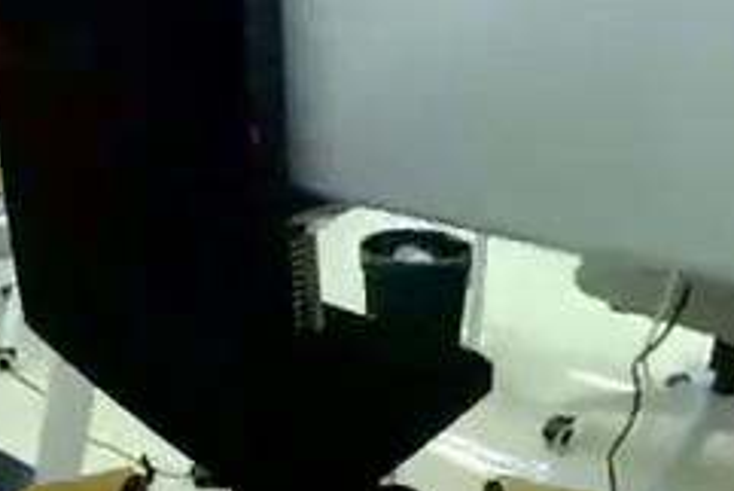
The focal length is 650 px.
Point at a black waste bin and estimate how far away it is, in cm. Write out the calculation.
Location: (409, 266)
Opposite edges: (362, 275), (465, 290)
Span in pixels = sqrt((465 - 362)**2 + (290 - 275)**2) = 104 px
Actual span ~ 22.7 cm
Distance from the camera = focal length * actual span / span in pixels = 650 * 22.7 / 104 = 141.9 cm
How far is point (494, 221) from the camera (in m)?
0.03
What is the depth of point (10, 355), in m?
1.39
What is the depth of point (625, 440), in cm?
100.3
